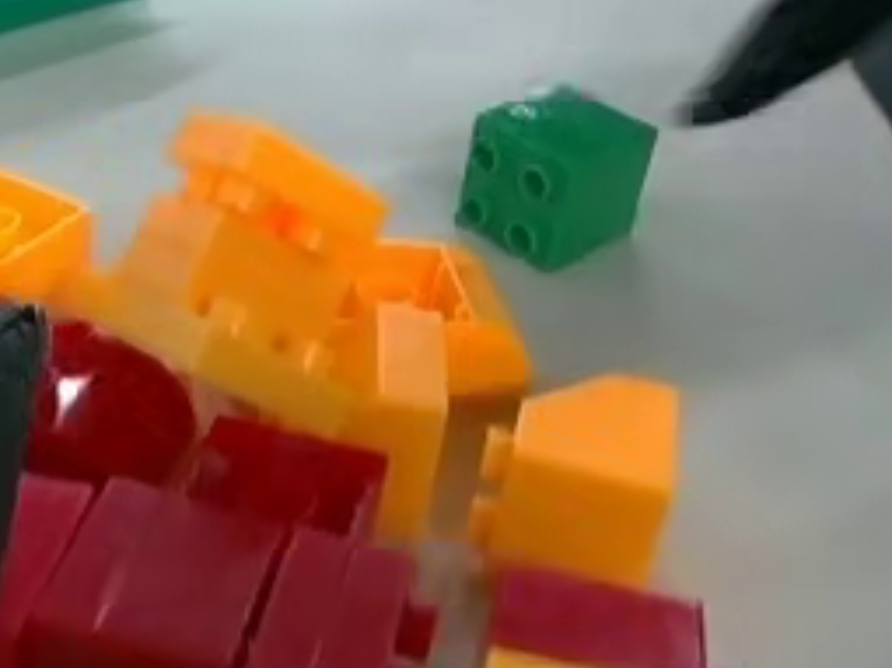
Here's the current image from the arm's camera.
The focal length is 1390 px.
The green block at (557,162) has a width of 4.7cm.
